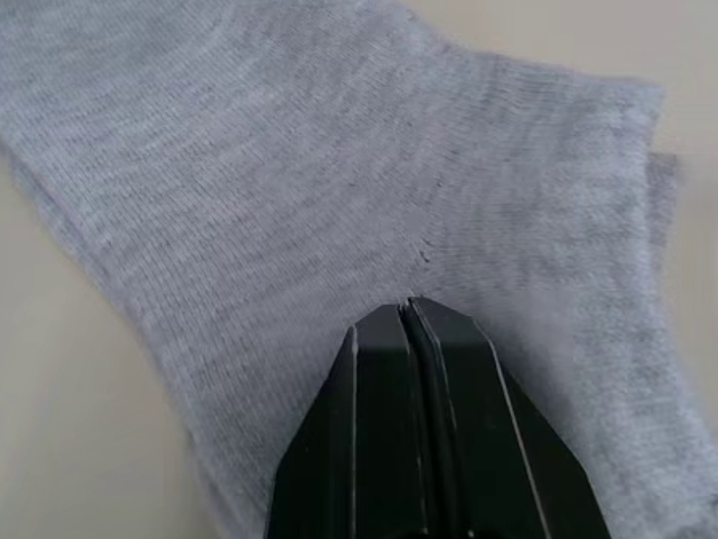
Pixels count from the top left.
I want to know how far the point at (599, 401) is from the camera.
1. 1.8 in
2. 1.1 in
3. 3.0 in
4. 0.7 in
3
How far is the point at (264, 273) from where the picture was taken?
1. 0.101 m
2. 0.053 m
1
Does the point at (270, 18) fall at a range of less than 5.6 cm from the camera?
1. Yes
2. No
2
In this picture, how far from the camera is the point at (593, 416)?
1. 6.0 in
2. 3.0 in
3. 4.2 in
2
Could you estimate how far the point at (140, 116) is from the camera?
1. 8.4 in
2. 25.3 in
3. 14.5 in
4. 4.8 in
4
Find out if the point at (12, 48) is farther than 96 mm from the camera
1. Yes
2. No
1
